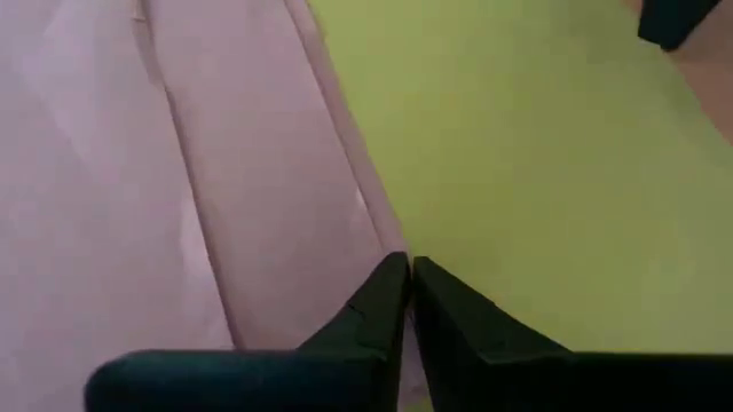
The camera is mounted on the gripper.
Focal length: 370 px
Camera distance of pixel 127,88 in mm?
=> 125 mm.
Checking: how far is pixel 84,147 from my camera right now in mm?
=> 121 mm.
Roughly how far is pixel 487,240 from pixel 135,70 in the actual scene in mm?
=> 129 mm.
